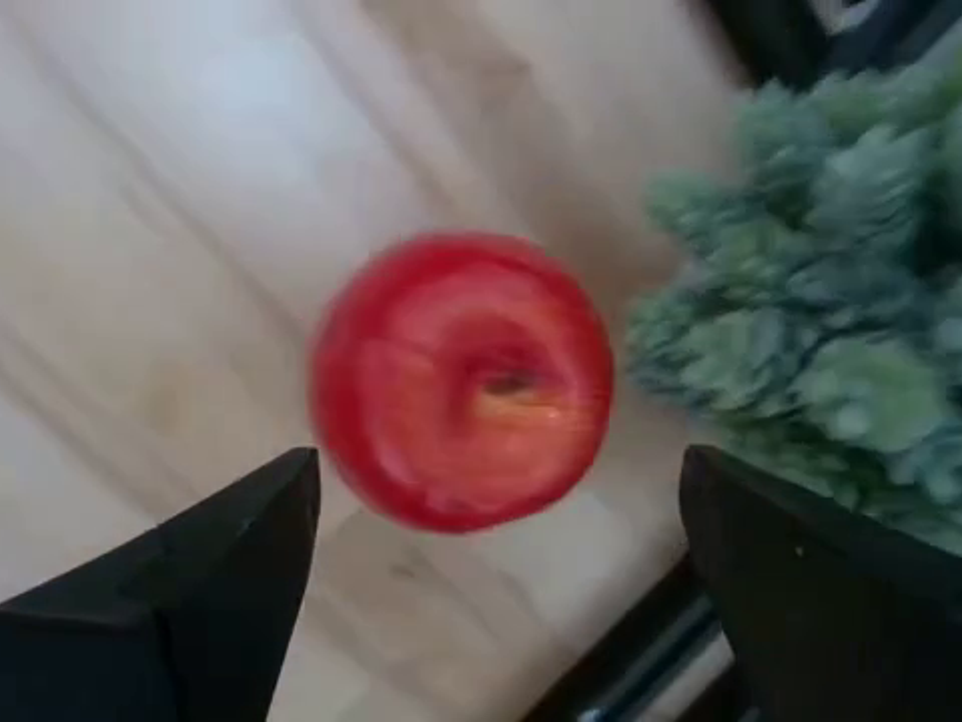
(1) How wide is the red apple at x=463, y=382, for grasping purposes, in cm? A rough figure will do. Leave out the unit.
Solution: 8
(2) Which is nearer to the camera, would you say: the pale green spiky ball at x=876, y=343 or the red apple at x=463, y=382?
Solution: pale green spiky ball
